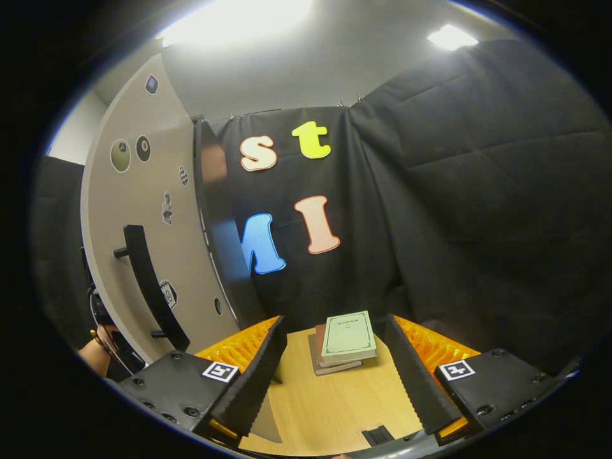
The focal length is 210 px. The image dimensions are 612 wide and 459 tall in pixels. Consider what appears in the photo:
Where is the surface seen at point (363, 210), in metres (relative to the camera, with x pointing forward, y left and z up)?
(0.906, -0.263, 0.099)

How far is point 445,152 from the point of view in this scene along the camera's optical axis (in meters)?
0.519

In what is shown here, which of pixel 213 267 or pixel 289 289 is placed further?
pixel 289 289

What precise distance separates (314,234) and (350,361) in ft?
2.011

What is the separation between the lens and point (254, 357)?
0.089 metres

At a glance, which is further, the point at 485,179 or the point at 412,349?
the point at 485,179

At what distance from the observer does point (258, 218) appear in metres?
0.883

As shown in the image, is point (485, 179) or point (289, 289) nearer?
point (485, 179)

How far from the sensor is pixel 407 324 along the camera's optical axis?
0.118 meters

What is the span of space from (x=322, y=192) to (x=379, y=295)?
24.03 inches

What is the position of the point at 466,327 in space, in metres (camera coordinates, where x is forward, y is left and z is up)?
(0.483, -0.569, -0.412)

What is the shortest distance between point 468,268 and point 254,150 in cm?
108.6

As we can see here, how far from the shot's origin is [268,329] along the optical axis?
0.419ft

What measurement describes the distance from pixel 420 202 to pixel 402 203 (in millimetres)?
77

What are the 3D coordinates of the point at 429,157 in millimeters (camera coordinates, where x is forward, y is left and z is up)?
(583, -424, 295)

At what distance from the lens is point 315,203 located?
0.934 metres

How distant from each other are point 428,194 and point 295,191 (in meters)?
0.577

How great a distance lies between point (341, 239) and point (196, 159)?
0.711 metres

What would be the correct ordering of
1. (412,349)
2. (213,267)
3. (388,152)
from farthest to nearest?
1. (388,152)
2. (213,267)
3. (412,349)

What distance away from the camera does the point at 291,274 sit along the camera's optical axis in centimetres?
88.8

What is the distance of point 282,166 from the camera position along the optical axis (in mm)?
943

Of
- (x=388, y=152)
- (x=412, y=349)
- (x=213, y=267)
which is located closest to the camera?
(x=412, y=349)

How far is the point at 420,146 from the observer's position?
1.990 ft
